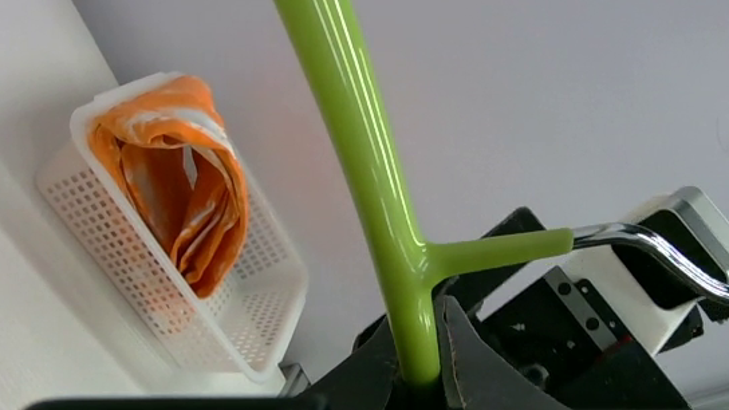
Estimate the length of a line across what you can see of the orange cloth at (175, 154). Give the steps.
Real size ≈ 17.6 cm
Edge pixels: (134, 98), (241, 245)
Size in pixels = sqrt((241 - 134)^2 + (245 - 98)^2) = 182 px
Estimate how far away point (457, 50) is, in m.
0.705
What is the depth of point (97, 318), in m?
0.540
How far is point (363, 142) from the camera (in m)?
0.071
